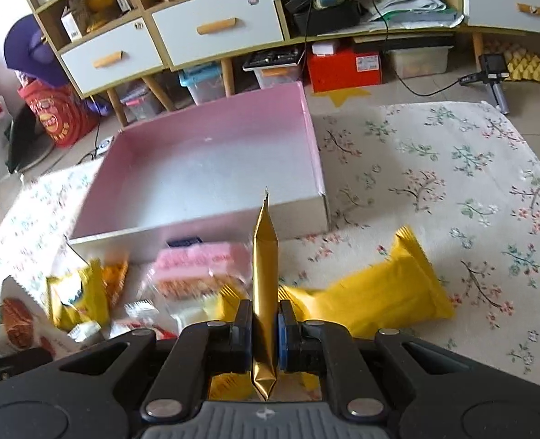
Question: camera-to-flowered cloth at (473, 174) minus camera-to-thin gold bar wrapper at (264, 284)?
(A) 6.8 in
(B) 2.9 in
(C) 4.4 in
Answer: A

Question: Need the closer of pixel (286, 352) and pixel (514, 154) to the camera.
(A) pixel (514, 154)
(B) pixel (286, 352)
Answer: B

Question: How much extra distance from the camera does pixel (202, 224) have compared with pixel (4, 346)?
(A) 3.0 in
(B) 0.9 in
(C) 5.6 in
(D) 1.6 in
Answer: C

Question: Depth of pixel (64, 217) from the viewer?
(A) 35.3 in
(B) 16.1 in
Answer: B

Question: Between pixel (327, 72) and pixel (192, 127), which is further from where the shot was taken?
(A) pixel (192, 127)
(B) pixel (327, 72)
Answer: B

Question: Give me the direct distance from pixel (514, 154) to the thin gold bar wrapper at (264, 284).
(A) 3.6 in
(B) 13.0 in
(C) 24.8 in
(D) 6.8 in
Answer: B

